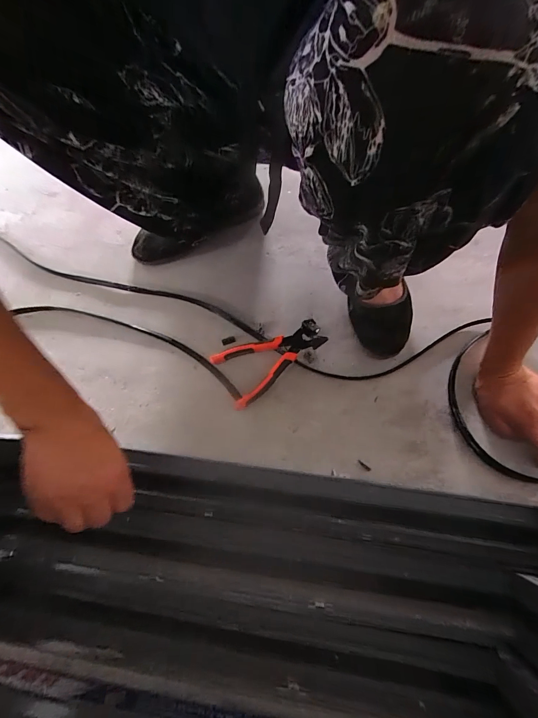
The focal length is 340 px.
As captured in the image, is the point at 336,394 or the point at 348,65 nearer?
the point at 348,65

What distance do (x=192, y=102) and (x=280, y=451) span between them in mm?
415

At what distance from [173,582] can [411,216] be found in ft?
1.424

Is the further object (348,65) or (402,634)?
(402,634)

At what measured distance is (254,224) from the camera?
0.637 meters

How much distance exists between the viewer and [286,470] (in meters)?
0.460

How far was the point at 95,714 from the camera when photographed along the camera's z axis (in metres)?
0.345

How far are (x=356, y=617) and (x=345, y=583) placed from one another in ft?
0.103

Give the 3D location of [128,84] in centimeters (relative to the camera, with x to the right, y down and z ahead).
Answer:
(-12.0, -23.4, 29.0)

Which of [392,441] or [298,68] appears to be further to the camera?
[392,441]

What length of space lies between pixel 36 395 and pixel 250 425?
0.268 m

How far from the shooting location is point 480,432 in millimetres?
476

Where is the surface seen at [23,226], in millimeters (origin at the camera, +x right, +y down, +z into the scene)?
(-463, -251, 642)

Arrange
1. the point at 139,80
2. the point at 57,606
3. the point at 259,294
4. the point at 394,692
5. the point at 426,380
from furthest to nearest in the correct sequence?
the point at 259,294, the point at 426,380, the point at 57,606, the point at 394,692, the point at 139,80

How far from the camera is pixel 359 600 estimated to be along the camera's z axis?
37.0 centimetres

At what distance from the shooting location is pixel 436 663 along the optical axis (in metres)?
0.325

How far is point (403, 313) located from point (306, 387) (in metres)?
0.187

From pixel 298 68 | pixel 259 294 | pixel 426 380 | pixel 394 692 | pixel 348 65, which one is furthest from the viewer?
pixel 259 294

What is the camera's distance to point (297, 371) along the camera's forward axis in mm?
506

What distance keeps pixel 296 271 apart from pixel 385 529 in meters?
0.407

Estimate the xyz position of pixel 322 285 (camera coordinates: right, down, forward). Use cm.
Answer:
(8.9, -12.2, 56.7)

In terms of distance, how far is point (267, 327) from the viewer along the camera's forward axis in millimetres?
543

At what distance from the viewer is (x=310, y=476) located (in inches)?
17.93
